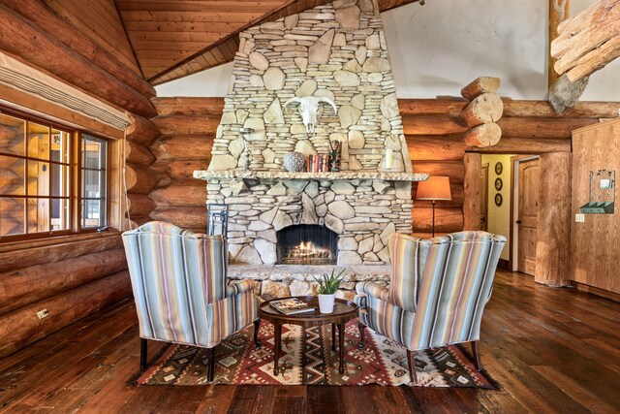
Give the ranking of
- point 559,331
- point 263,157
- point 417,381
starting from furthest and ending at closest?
point 263,157 > point 559,331 > point 417,381

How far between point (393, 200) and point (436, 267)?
2488 mm

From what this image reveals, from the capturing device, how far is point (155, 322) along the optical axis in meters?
2.49

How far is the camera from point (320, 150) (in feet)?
15.6

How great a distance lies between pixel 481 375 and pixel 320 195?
282cm

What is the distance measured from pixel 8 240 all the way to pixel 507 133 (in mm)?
6232

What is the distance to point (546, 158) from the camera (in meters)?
5.42

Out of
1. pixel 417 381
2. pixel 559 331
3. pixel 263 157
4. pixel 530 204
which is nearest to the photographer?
pixel 417 381

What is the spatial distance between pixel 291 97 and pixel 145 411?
3.91m

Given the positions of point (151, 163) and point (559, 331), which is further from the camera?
point (151, 163)

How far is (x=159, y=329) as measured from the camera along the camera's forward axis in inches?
98.3

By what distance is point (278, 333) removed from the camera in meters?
2.48

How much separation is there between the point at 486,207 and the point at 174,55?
6.47m

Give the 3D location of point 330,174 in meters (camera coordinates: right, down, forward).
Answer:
(0.26, -0.41, 4.37)

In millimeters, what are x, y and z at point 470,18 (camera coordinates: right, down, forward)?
(2453, -2875, 5371)

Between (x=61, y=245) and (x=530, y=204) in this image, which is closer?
(x=61, y=245)

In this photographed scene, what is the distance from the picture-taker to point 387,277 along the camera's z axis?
4.29 metres

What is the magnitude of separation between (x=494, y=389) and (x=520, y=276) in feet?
14.6

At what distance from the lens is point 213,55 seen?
5.14m

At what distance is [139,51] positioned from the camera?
4.84 m

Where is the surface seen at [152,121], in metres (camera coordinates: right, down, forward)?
(-2.40, -1.30, 5.36)

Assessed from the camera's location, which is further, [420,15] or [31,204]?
[420,15]

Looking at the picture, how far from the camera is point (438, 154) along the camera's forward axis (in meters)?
5.29
